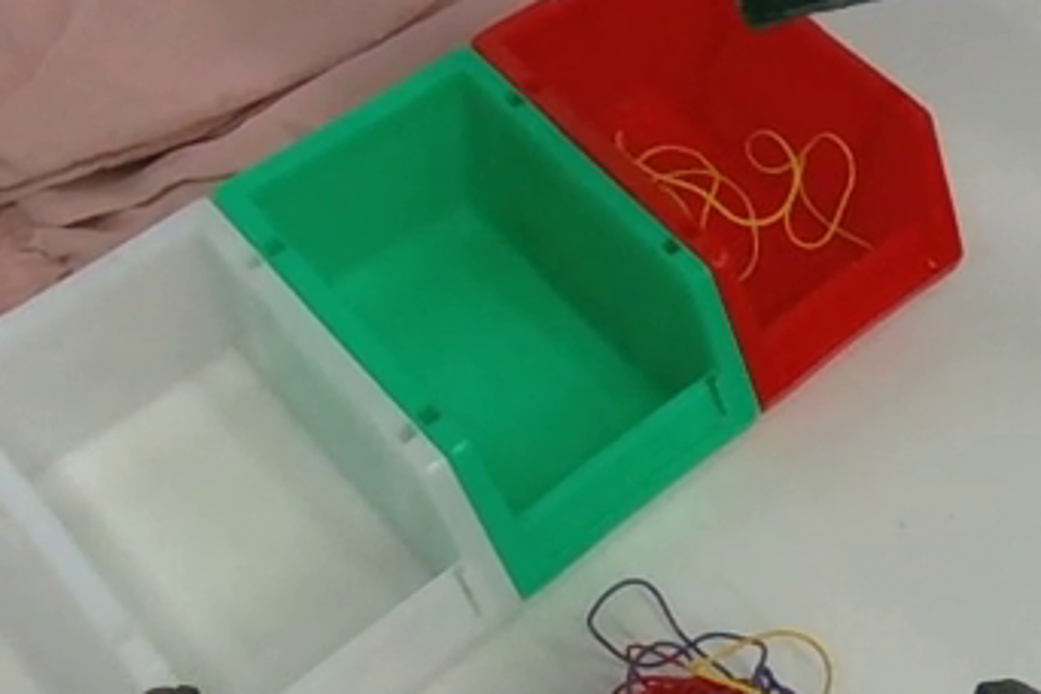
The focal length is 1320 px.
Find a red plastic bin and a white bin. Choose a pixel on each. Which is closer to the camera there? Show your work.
Red plastic bin: at (631, 53), depth ≈ 57.8 cm
White bin: at (235, 500), depth ≈ 50.7 cm
Comparison: 50.7 < 57.8
Closer: white bin
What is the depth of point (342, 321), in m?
0.46
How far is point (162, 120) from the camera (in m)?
0.54
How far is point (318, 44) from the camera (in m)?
0.58
